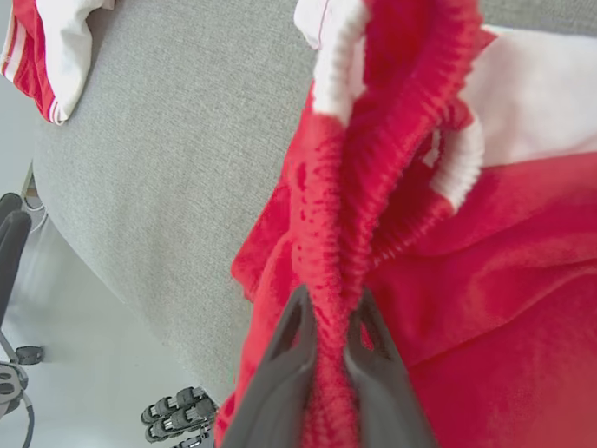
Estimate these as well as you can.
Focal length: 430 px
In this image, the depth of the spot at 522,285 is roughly 12.0 centimeters.
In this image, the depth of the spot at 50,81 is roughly 35.9 centimeters.
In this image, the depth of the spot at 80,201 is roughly 37.4 centimeters.
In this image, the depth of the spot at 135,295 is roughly 32.2 centimeters.
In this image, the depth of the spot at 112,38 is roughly 33.8 centimeters.
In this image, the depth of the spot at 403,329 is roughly 13.2 centimeters.
